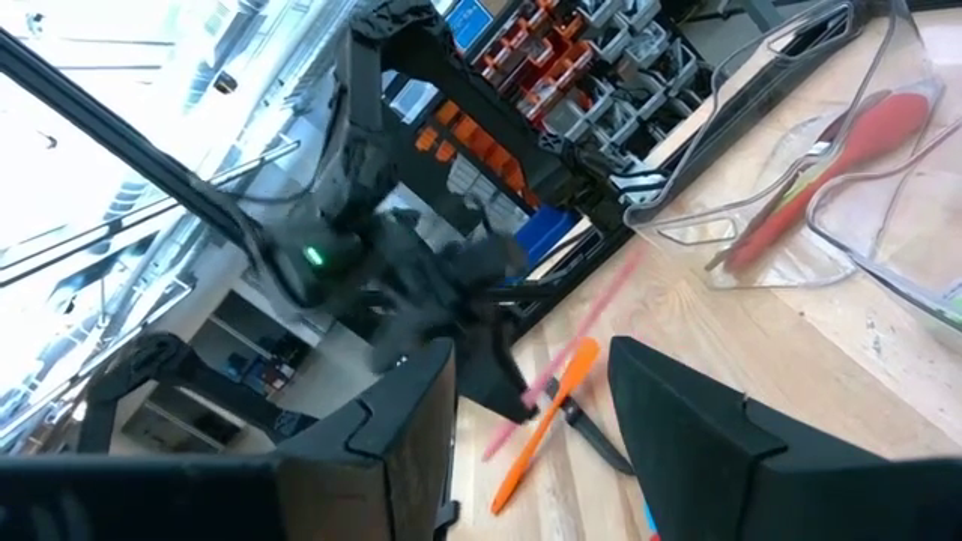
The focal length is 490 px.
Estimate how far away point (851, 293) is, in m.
0.345
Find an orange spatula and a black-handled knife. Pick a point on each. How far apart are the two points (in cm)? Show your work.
Orange spatula: pixel (586, 355), depth ≈ 52.2 cm
Black-handled knife: pixel (579, 421), depth ≈ 47.7 cm
Difference across the image ≈ 6.0 cm
Depth difference = 52.2 - 47.7 = 4.5 cm
Distance = √(difference across the image² + depth difference²) = √(6.0² + 4.5²) = 7.5 cm
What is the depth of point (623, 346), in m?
0.099
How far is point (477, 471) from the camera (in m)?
0.579
